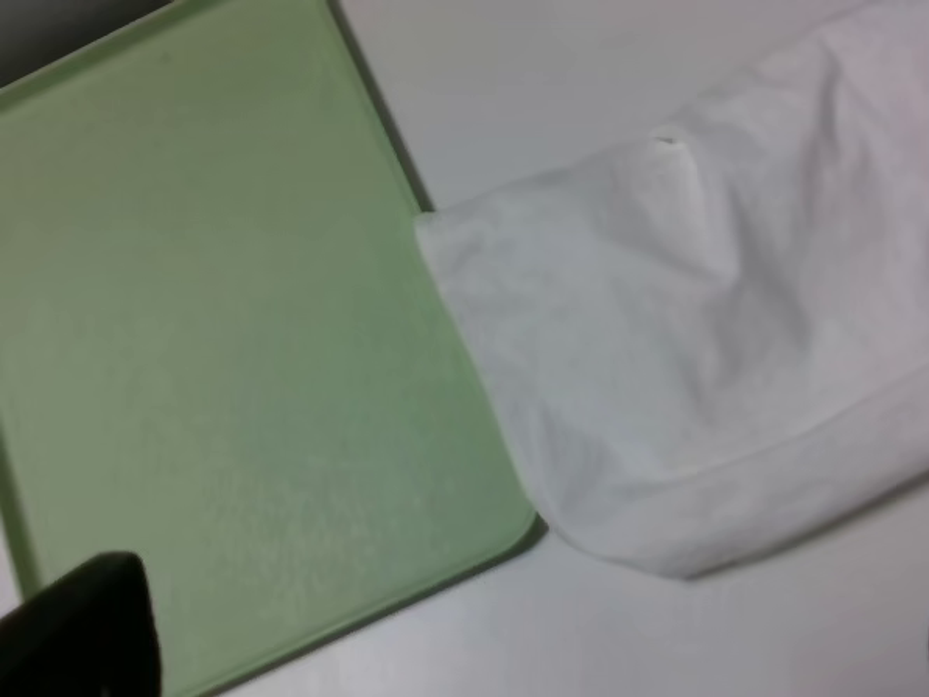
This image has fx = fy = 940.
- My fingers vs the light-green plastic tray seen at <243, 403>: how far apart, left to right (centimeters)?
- The sideways correction needed to align the end effector with the light-green plastic tray seen at <243, 403> is 13.6 cm left.
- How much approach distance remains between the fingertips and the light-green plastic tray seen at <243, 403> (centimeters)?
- Projected onto the approach axis, the distance from the fingertips to the light-green plastic tray seen at <243, 403> comes to 33.8 cm.
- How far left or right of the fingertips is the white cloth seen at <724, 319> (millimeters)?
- The horizontal offset in the image from the tool tip to the white cloth seen at <724, 319> is 102 mm right.
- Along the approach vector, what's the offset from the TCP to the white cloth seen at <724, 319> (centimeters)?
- The remaining forward travel before the fingers are even with the white cloth seen at <724, 319> is 32.6 cm.
